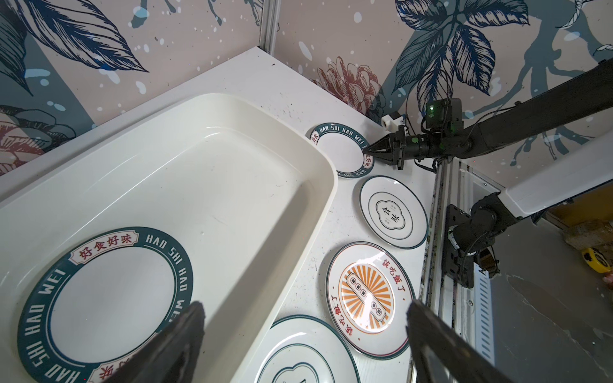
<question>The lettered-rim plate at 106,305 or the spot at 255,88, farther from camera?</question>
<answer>The spot at 255,88 is more distant.</answer>
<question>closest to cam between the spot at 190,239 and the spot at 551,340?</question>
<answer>The nearer one is the spot at 190,239.</answer>
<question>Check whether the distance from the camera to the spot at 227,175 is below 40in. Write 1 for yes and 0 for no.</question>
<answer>1</answer>
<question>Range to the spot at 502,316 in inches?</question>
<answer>About 17.9in from the camera.</answer>
